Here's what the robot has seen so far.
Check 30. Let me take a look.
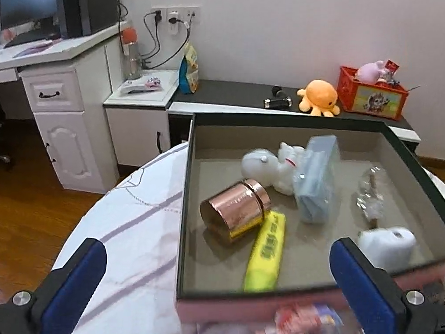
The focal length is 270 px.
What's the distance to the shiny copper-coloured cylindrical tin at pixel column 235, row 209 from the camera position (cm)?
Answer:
23.1 cm
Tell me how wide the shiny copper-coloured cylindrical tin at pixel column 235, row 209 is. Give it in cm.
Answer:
4.4 cm
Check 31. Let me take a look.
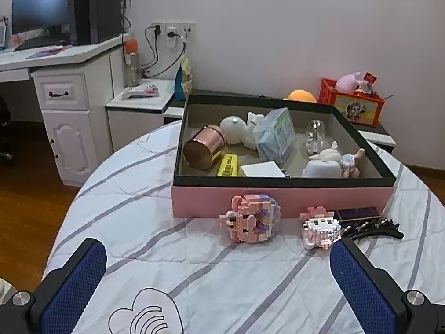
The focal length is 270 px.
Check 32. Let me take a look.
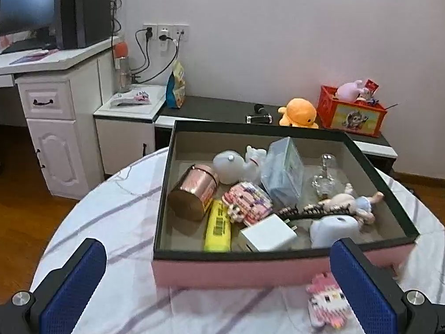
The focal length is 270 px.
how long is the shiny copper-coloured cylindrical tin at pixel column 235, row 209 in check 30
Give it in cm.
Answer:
6.4 cm
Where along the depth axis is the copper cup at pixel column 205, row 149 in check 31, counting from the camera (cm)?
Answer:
35.1 cm
